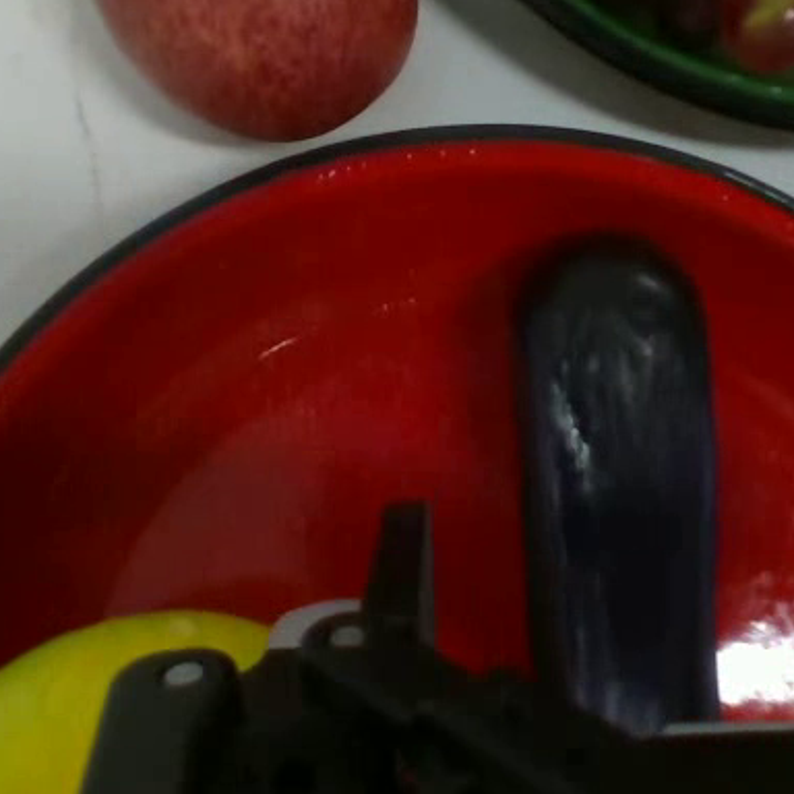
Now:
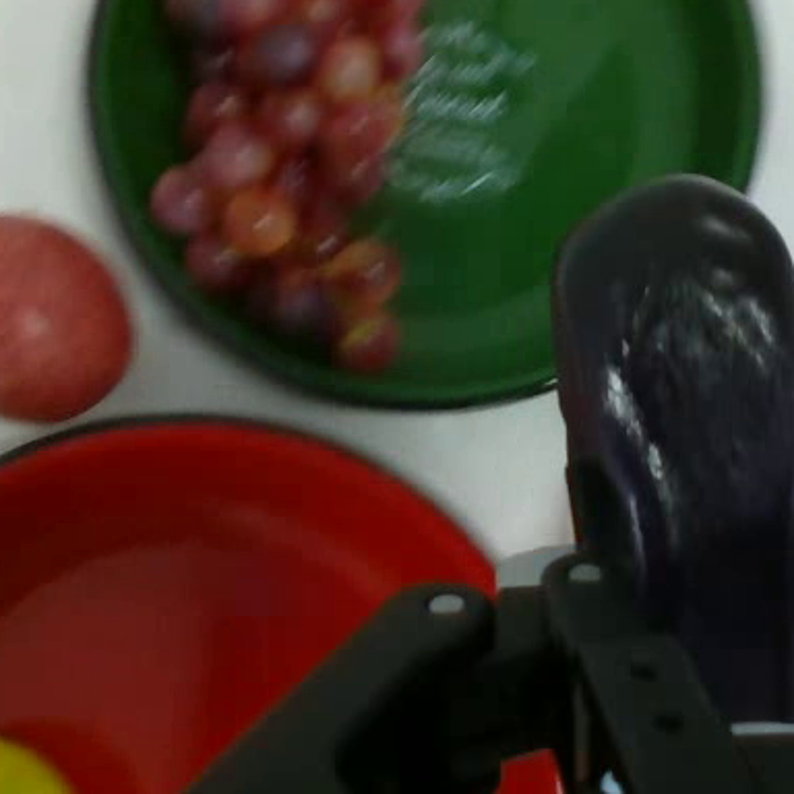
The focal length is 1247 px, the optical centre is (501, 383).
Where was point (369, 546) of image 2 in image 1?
[766, 345]
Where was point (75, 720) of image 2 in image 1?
[327, 589]
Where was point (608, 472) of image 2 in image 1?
moved
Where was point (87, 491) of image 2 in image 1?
[347, 247]
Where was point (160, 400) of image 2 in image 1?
[437, 119]
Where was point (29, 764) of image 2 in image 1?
hidden
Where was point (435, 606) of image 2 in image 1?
on the gripper
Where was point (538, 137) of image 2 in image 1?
out of view
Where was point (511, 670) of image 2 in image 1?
moved
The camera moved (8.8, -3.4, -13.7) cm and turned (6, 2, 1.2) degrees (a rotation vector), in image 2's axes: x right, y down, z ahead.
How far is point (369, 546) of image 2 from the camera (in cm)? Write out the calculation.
Same point in image 1: (766, 345)
Lens distortion: small
With the camera's turn undone = (766, 345) rotated by (-6, -2, -1.2) degrees = (722, 471)
Parallax in x = 722 - 369 = 353 px
Pixels from centre = 722 - 501 = 221 px
Depth = (focal length * move right - pixels from centre * move ahead) / parallax = (1247 * 8.8 - 221 * (-13.7)) / 353 = (10973.6 - (-3027.7)) / 353 = 14001.3 / 353 = 39.7 cm
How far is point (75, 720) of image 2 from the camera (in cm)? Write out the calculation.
Same point in image 1: (327, 589)
Lens distortion: small
With the camera's turn undone = (327, 589) rotated by (-6, -2, -1.2) degrees = (284, 732)
Parallax in x = 284 - 75 = 209 px
Pixels from centre = 284 - 501 = -217 px
Depth = (focal length * move right - pixels from centre * move ahead) / parallax = (1247 * 8.8 - (-217) * (-13.7)) / 209 = (10973.6 - 2972.9) / 209 = 8000.7 / 209 = 38.3 cm
